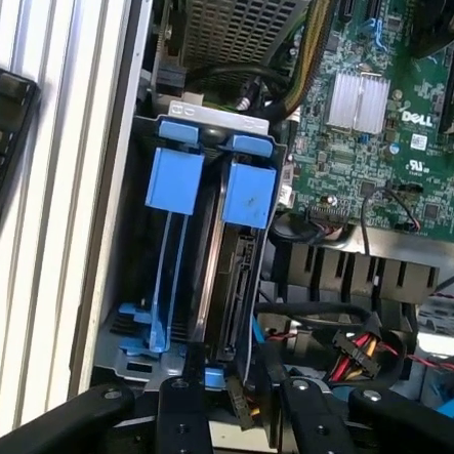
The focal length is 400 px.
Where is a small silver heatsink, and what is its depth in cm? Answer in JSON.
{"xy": [360, 94], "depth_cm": 31.2}
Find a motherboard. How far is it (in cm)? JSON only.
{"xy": [405, 112], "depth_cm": 32.5}
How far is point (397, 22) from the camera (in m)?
0.320
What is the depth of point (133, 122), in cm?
17.4
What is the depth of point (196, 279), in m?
0.203
